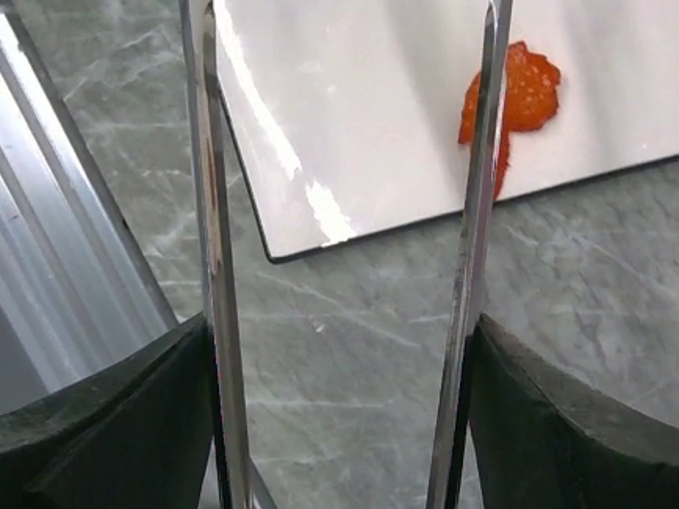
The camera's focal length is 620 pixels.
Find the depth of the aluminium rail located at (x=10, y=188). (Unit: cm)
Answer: About 34.4 centimeters.
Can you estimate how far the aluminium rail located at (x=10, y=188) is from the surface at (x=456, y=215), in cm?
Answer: About 24.3 centimeters.
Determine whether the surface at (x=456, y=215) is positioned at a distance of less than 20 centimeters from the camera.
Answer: No.
